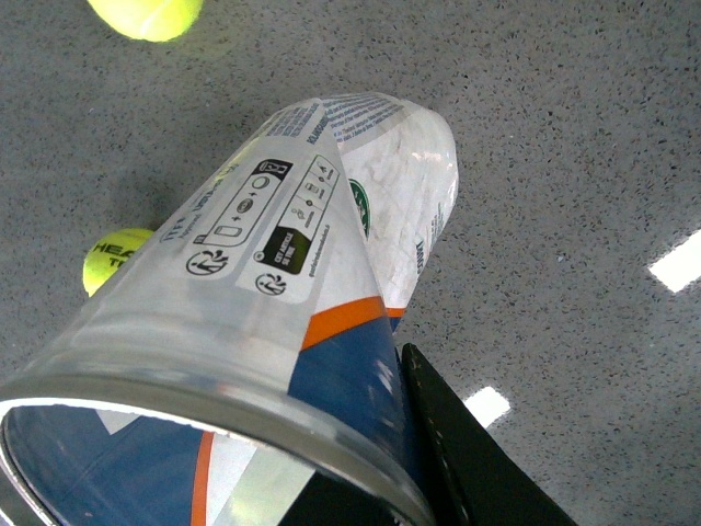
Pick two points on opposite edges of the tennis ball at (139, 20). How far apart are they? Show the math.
Real size ≈ 5.1 cm
Edge pixels: (103, 20), (194, 20)
Size in the image = 194 - 103 = 91 px
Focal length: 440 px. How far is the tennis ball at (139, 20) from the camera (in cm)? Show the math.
Distance from the camera = focal length · real size / size in the image = 440 · 5.1 / 91 = 24.7 cm
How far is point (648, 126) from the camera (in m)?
0.256
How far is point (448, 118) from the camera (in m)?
0.278
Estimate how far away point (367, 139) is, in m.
0.146
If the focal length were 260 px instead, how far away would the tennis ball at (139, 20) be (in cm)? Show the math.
Distance from the camera = focal length · real size / size in the image = 260 · 5.1 / 91 = 14.6 cm
